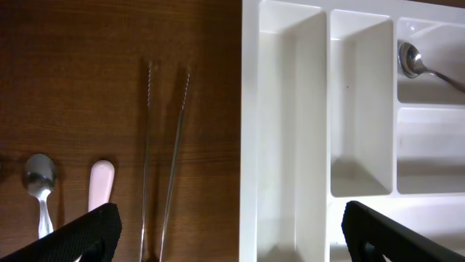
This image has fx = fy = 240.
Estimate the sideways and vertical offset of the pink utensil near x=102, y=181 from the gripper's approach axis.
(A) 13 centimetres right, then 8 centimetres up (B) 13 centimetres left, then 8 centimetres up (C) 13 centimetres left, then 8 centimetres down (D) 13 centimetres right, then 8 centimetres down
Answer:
C
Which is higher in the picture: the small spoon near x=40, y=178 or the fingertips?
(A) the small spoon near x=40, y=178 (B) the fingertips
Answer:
A
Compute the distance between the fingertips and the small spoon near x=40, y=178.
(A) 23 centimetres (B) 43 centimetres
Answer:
A
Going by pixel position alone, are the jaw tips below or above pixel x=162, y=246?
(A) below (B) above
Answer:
B
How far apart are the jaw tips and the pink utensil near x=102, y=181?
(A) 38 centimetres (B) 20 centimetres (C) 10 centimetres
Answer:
B
